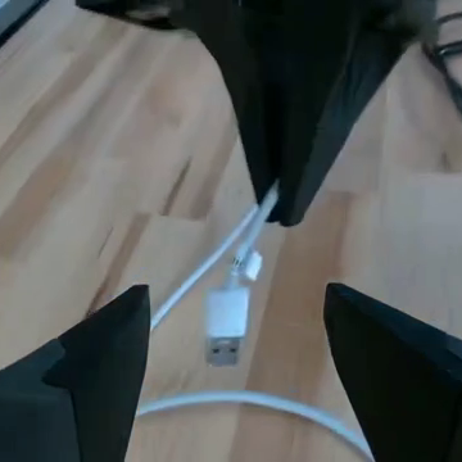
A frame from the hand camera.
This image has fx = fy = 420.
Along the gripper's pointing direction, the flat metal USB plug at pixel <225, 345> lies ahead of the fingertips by 2.8 cm.
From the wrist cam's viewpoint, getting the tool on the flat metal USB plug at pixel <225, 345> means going down.
